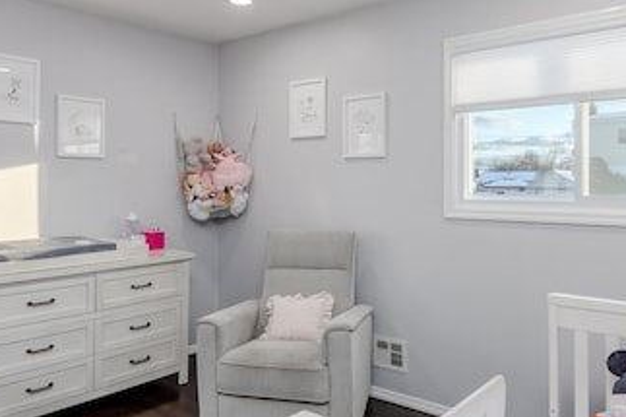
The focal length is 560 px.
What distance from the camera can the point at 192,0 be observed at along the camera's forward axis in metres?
3.31

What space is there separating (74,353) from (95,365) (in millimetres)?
157

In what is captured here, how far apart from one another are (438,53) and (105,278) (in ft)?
7.50

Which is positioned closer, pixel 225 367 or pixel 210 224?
pixel 225 367

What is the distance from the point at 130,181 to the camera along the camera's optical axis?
3.82m

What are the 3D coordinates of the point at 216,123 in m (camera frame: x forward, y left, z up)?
(4.35, 0.77, 0.68)

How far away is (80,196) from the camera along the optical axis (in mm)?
3547

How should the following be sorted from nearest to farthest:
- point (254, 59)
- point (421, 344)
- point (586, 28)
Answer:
1. point (586, 28)
2. point (421, 344)
3. point (254, 59)

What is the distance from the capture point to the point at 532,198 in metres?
2.93

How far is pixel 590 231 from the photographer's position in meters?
2.65

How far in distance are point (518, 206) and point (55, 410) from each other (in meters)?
2.68

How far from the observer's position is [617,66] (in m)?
2.59

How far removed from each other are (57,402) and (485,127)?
2753mm

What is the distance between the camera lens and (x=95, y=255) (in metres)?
3.16

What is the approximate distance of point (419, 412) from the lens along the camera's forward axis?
3.21m

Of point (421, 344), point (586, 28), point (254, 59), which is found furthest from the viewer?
point (254, 59)

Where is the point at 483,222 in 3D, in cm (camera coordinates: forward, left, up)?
(298, -90, -7)

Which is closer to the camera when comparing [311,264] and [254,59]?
[311,264]

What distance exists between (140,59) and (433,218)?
2288 mm

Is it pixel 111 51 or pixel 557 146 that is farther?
pixel 111 51

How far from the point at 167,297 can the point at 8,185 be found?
1148 millimetres

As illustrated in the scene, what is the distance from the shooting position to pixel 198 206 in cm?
404

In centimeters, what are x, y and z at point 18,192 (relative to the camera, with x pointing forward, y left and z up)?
(326, 175, 10)
